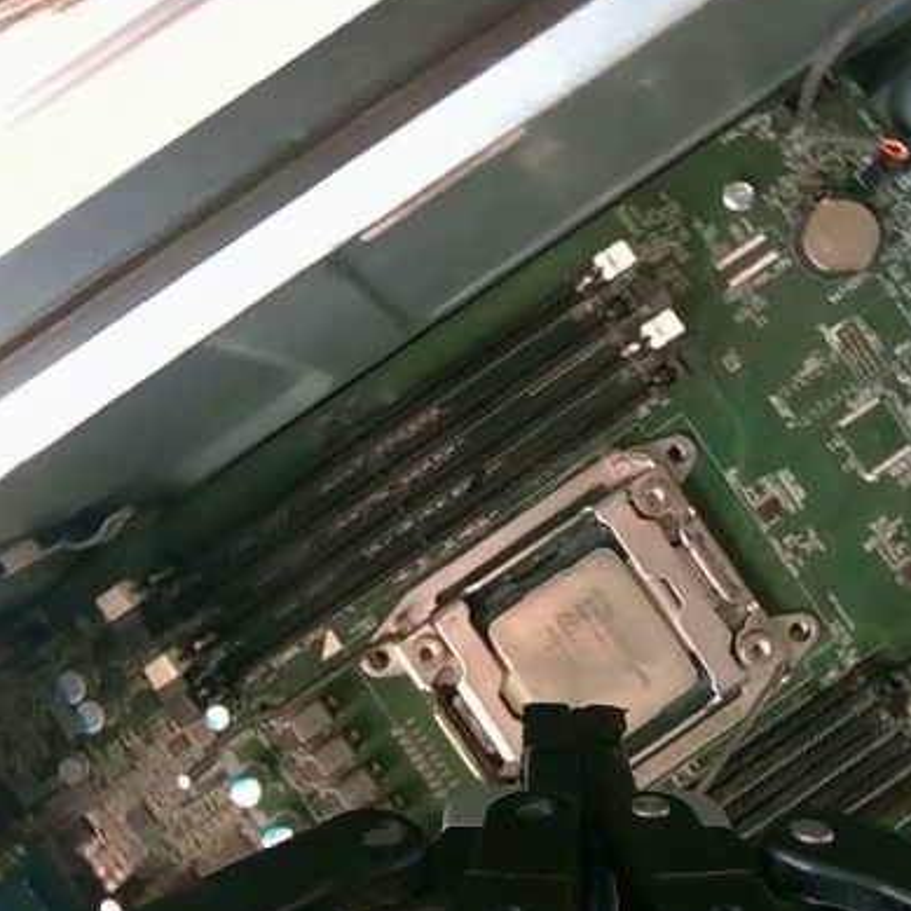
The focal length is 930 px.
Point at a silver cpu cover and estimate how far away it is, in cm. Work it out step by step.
Pixel: (605, 596)
Opposite edges: (452, 740), (724, 554)
Apparent size = sqrt((724 - 452)^2 + (740 - 554)^2) = 330 px
Actual size ≈ 8.3 cm
Distance = focal length * actual size / apparent size = 930 * 8.3 / 330 = 23.4 cm
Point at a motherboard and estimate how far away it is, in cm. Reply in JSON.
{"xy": [745, 474], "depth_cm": 24.2}
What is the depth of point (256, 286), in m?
0.095
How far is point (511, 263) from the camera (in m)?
0.236
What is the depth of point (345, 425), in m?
0.242
